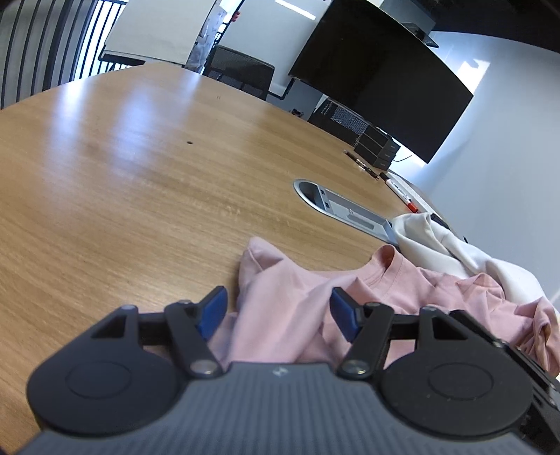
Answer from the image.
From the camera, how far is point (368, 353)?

I'd estimate 6.6 cm.

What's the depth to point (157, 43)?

Somewhere near 100.9 cm.

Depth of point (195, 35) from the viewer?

I'd estimate 107.4 cm.

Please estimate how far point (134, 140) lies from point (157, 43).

Roughly 127.4 cm in a straight line.

